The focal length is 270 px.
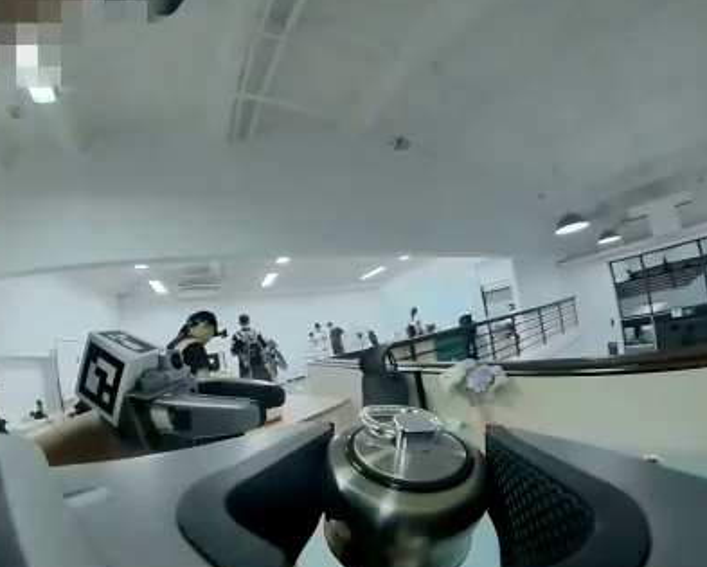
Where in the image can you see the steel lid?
[405,467]

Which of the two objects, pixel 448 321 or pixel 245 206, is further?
pixel 448 321

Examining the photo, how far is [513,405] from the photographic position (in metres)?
0.807

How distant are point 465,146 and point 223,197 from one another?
3.099m

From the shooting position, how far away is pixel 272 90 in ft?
7.746

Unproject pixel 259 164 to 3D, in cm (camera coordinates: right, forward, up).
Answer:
(-103.6, 281.8, 126.7)

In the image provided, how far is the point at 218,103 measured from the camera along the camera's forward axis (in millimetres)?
2181

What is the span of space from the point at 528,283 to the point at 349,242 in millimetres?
4271

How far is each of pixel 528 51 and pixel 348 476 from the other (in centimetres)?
334.3

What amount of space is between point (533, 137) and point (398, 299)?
4.303 m

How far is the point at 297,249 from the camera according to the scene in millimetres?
2878

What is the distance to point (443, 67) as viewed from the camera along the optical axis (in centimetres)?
218.0

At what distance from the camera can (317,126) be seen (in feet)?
9.618

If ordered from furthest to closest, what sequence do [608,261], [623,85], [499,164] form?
[608,261] > [499,164] > [623,85]

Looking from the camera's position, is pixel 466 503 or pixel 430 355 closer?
pixel 466 503

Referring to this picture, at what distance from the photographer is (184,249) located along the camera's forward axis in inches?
94.09

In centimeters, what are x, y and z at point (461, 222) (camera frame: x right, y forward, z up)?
(162.9, 386.9, 96.2)

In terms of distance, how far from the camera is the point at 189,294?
236.12 inches
